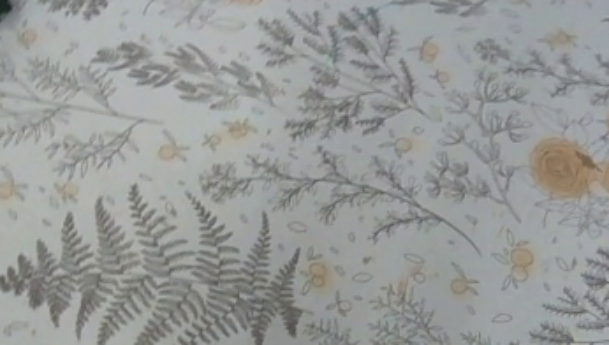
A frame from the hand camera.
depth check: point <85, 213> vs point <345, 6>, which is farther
point <345, 6>
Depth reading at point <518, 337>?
16.0 inches
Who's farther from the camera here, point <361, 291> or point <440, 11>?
point <440, 11>
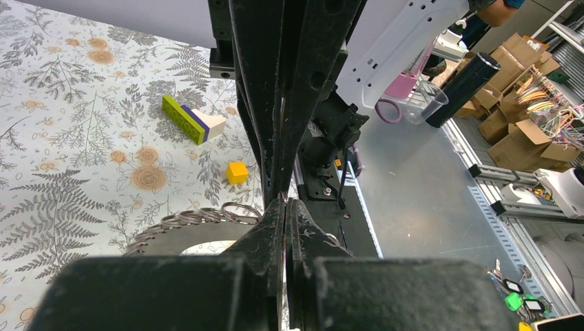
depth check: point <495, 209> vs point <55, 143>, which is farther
point <495, 209>
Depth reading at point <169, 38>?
26.3 inches
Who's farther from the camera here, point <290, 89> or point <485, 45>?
point <485, 45>
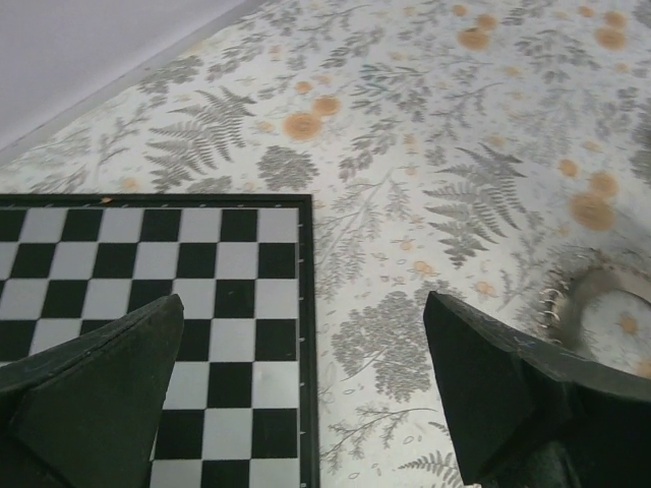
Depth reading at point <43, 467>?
2.7 inches
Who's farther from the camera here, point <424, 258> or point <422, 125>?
point <422, 125>
